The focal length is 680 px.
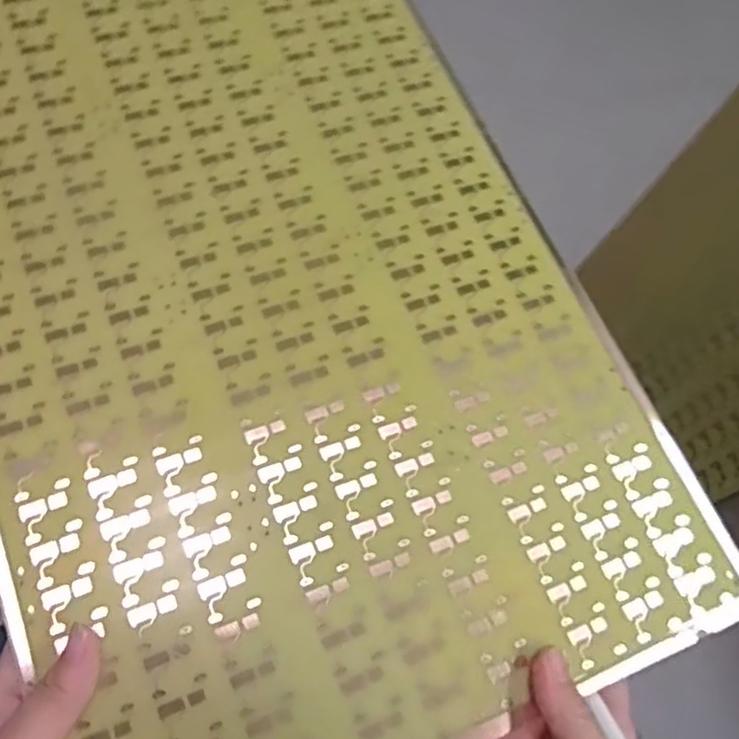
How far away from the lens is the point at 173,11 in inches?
15.48

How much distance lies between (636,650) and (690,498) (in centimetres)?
8.2

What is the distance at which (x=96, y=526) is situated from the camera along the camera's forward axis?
282mm

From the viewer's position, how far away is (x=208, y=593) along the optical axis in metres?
0.285

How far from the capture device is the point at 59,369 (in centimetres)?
30.0

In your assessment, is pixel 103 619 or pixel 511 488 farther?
pixel 511 488

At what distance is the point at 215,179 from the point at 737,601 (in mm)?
330

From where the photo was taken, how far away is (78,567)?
273 mm

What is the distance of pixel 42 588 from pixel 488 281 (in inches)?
10.68

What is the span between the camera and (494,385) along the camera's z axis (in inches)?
14.28

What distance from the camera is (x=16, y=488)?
0.276 meters

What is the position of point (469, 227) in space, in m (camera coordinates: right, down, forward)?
(0.051, -0.079, 0.394)

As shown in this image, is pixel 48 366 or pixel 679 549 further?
pixel 679 549

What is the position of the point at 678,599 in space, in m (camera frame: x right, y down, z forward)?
(0.138, 0.108, 0.344)

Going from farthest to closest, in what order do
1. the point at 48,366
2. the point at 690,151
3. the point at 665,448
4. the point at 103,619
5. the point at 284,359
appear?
1. the point at 690,151
2. the point at 665,448
3. the point at 284,359
4. the point at 48,366
5. the point at 103,619

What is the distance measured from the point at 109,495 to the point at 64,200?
0.515 ft

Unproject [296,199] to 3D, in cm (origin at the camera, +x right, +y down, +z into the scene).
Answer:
(-4.4, -9.3, 37.1)

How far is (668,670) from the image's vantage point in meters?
1.149

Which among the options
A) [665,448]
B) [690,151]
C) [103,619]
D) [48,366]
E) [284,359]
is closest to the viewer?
[103,619]

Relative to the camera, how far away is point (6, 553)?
0.264m

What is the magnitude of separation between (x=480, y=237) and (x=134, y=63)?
0.723 feet

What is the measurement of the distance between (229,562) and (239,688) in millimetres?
51

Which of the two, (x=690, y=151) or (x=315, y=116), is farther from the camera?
(x=690, y=151)
